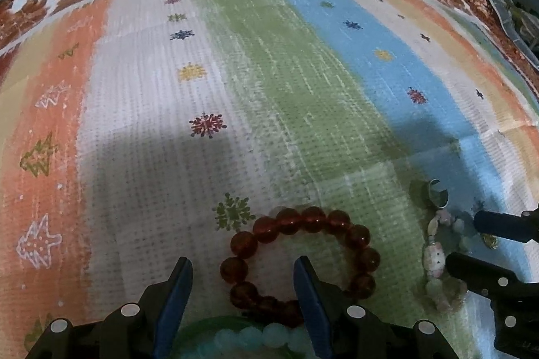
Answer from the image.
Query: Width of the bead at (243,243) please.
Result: The real width of the bead at (243,243) is roughly 0.5in.
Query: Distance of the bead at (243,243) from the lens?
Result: From where the picture was taken, the bead at (243,243) is about 4.8in away.
